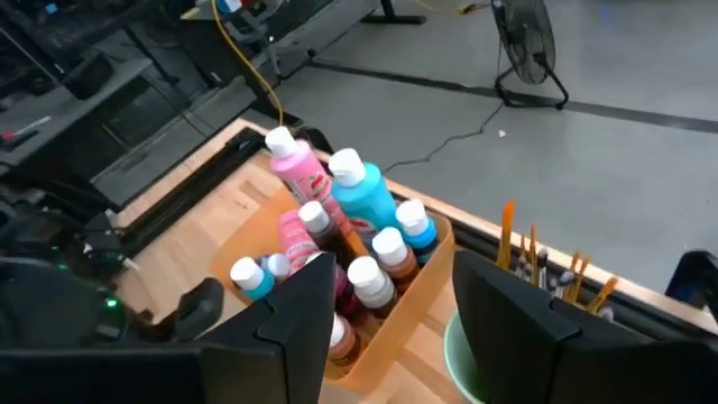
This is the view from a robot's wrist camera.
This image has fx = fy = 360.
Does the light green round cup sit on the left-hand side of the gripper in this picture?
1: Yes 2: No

2

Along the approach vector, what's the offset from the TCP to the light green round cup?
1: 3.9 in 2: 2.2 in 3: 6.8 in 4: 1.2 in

1

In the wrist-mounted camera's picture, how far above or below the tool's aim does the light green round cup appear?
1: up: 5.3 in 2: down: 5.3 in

2

